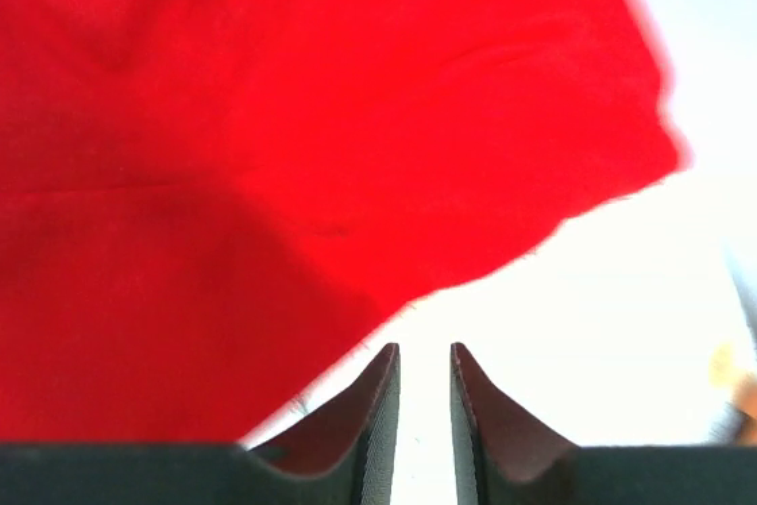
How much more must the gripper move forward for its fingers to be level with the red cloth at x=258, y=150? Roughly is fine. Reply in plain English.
Something like 0.05 metres.
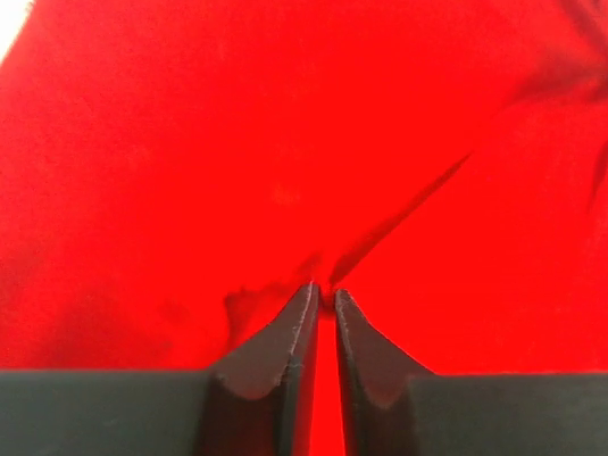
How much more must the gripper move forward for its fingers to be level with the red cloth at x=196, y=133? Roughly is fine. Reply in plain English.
Something like 0.06 metres.
